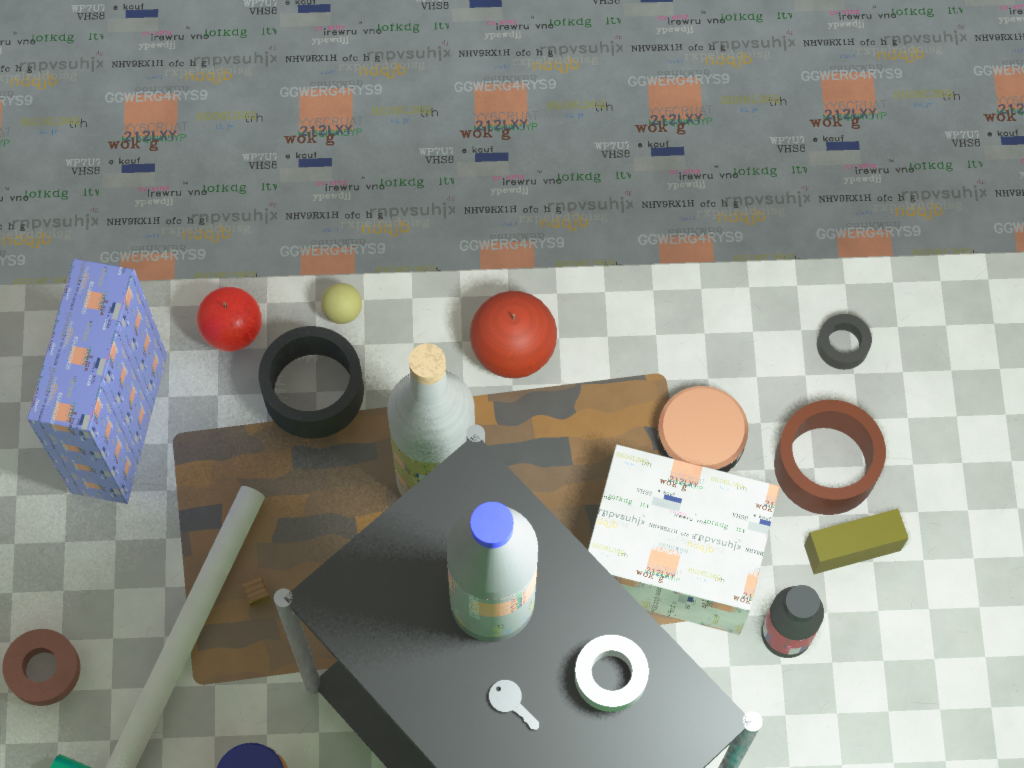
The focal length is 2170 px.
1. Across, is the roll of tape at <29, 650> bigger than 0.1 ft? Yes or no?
yes
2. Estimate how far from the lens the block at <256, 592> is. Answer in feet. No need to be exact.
around 7 ft
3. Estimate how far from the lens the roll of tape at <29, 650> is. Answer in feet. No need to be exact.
around 7 ft
